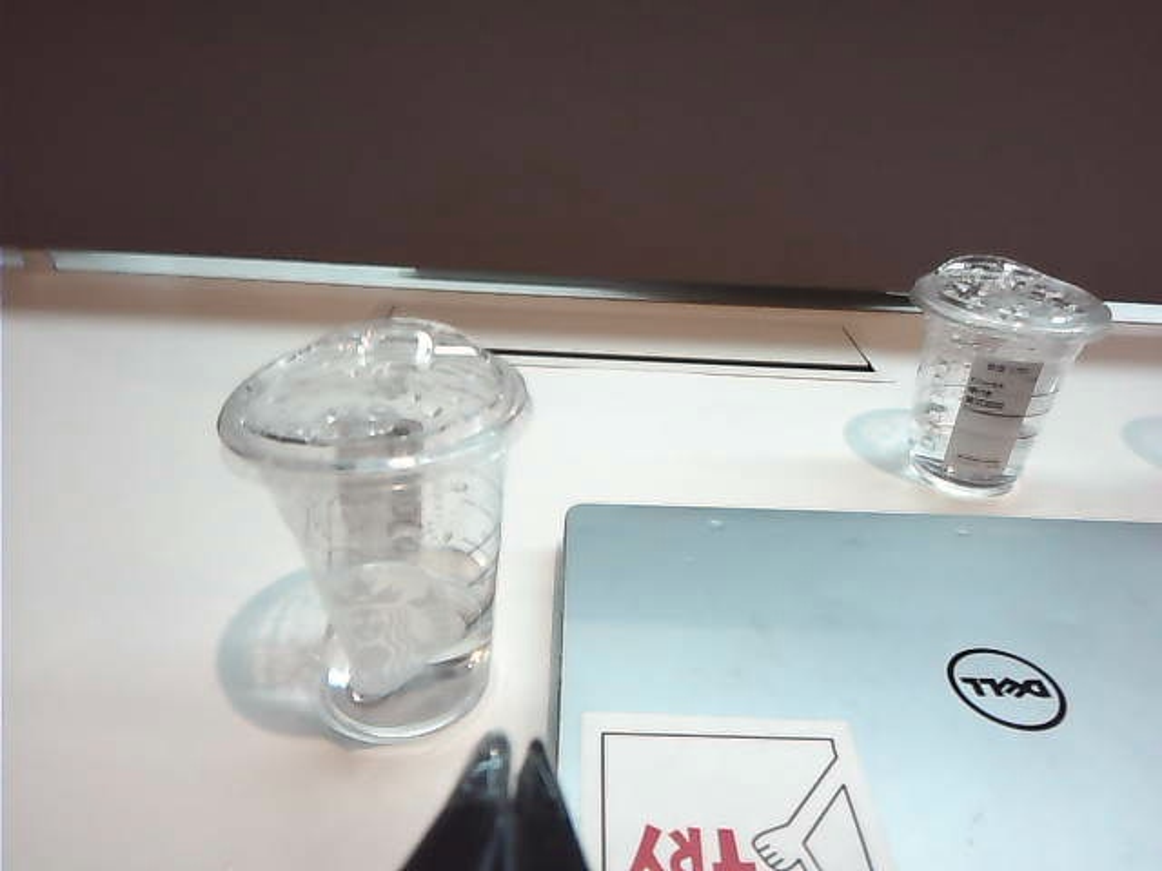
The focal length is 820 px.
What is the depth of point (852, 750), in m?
0.276
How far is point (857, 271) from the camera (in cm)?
71.2
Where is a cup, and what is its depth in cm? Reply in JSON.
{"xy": [373, 430], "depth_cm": 24.1}
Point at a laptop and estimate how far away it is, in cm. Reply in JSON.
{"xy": [983, 652], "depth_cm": 32.1}
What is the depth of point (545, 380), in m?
0.573
